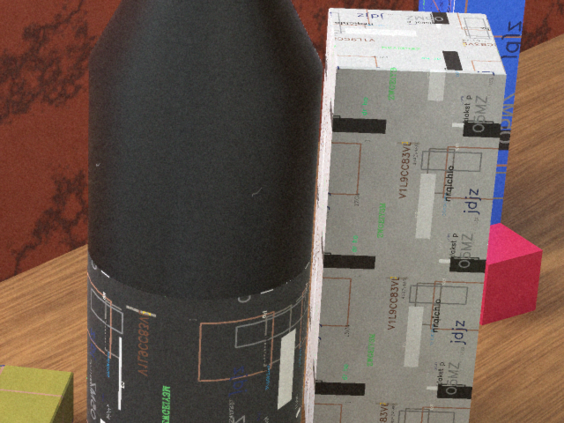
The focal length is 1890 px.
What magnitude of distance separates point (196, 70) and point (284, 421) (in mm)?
158

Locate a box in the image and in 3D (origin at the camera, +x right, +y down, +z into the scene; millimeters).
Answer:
(402, 215), at (52, 2, 815)

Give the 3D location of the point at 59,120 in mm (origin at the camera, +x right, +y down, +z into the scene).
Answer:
(-163, -67, 1386)

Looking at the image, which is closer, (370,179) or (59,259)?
(370,179)

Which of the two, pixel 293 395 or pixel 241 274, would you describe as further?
pixel 293 395

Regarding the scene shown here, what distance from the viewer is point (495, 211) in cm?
107.5

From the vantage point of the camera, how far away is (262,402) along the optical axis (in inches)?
28.97

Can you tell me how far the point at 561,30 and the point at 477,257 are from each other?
112.8cm

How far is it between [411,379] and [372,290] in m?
0.049

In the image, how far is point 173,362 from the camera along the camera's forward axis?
0.718m

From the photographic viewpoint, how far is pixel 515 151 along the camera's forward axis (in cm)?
122.4

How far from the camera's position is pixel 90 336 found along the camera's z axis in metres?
0.746

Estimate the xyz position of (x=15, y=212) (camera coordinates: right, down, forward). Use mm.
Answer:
(-194, 1, 1381)

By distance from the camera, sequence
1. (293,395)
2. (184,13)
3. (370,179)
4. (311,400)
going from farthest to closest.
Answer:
(311,400) → (370,179) → (293,395) → (184,13)

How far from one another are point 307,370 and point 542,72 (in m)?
0.503

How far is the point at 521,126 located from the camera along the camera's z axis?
1.261 meters

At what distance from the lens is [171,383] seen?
72.2cm

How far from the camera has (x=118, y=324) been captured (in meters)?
0.723
